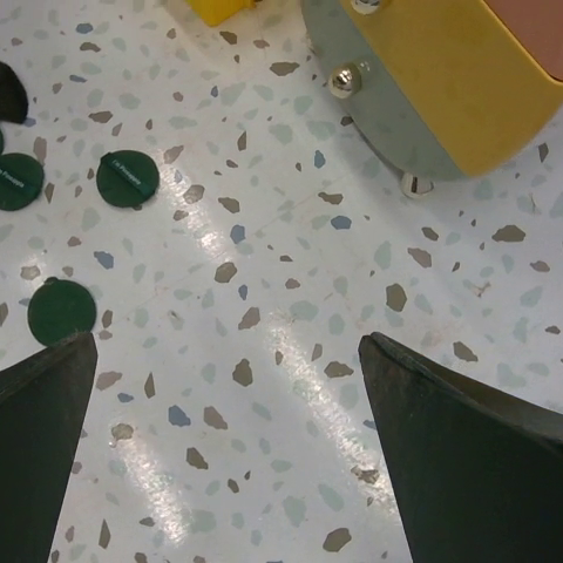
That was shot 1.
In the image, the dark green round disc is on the left.
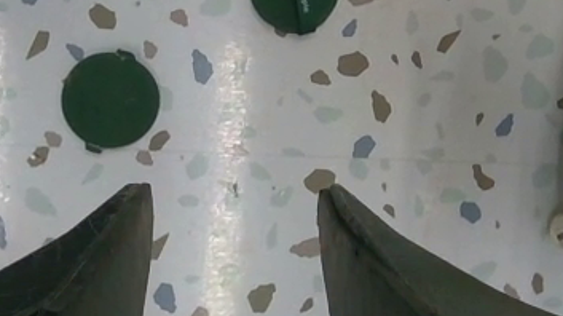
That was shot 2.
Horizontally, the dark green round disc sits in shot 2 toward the left.
